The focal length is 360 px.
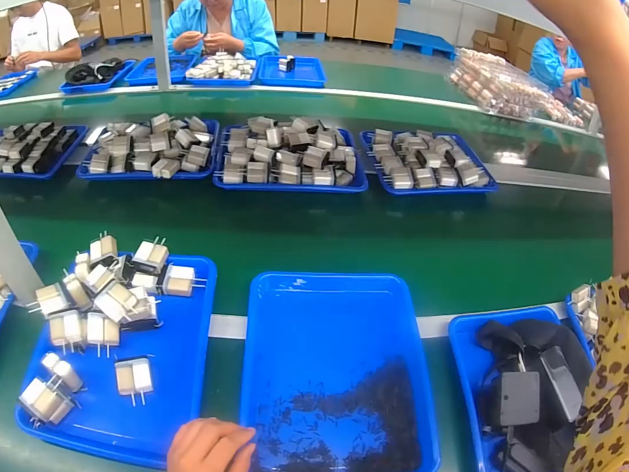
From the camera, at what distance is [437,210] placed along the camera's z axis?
818 millimetres

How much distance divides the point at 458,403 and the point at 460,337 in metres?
0.104

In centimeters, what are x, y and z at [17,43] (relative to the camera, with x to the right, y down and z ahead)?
(-184.6, -121.0, 142.7)

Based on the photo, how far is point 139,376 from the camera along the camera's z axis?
39.7 cm

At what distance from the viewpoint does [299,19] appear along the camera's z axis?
4981 mm

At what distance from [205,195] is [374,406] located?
546 millimetres

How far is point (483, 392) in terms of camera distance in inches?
17.46

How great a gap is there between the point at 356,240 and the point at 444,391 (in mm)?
413

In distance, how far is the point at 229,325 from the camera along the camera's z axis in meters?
0.495

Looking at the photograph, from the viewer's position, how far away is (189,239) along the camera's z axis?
78.9 centimetres

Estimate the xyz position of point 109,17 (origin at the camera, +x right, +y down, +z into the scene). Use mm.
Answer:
(-3243, -3565, 4334)

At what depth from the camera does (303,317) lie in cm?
52.6

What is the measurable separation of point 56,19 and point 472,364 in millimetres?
2434

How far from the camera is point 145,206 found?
2.455ft

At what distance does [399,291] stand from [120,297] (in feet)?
1.387

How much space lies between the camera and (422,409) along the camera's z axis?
1.394ft

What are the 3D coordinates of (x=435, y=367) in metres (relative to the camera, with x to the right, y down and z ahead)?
(0.196, 0.206, 0.515)
